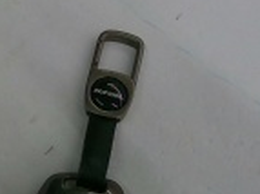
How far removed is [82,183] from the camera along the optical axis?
0.481 ft

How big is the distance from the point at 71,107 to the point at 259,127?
0.08m

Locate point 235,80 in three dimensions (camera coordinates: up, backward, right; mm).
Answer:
(8, -187, 45)

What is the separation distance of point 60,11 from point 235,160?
0.329ft

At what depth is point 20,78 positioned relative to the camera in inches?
6.69

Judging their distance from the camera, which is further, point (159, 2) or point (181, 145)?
point (159, 2)

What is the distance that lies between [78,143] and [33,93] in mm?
30

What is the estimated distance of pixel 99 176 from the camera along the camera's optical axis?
149 millimetres

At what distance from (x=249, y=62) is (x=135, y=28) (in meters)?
0.05

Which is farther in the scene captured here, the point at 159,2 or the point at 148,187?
the point at 159,2

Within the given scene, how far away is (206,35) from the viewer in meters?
0.19

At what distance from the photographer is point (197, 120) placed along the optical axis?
178 mm

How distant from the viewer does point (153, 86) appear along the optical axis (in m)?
0.18

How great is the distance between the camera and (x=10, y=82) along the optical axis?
0.17m

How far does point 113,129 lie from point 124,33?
0.05m

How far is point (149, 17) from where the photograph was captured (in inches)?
7.54

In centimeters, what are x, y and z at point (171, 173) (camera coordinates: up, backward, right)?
(-3.0, -16.8, 1.6)

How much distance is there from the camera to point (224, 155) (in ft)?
0.57

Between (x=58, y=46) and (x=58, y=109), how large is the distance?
0.100ft

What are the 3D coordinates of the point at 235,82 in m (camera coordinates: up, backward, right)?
(0.007, -0.187, 0.045)
